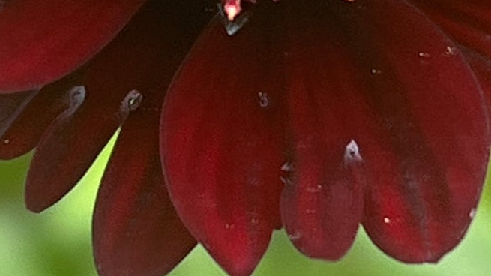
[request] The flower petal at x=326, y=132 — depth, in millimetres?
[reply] 115 mm
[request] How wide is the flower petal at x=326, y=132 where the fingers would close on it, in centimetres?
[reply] 1.7 cm
